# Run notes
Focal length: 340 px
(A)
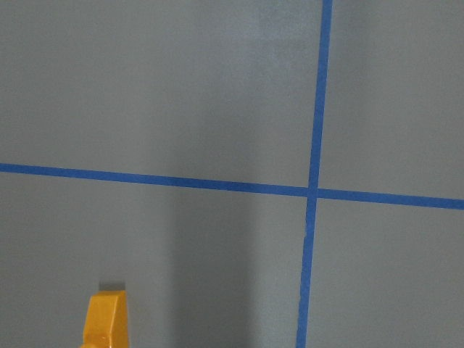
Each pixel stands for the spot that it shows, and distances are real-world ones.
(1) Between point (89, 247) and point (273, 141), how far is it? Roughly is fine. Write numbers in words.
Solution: Twenty-four centimetres
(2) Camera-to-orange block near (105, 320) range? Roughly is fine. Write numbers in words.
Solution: Thirty-four centimetres
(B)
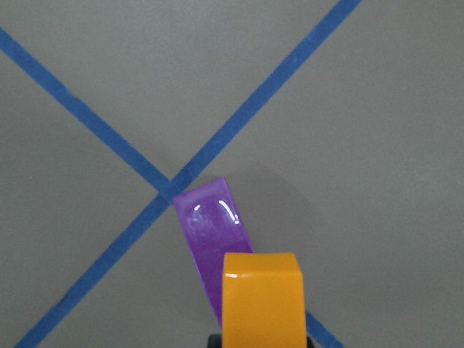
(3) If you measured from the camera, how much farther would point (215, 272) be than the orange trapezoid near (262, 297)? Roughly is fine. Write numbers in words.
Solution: Three centimetres
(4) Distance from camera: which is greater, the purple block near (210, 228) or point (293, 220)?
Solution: Point (293, 220)
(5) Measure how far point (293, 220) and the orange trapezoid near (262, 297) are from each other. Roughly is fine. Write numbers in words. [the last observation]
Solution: Seven centimetres
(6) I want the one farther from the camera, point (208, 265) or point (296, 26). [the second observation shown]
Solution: Point (296, 26)
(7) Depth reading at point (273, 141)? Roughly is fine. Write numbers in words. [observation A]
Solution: Thirty-six centimetres
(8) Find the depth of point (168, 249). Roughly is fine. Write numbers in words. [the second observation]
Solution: Twenty-one centimetres
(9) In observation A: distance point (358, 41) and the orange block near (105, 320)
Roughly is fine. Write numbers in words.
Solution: Thirty-nine centimetres
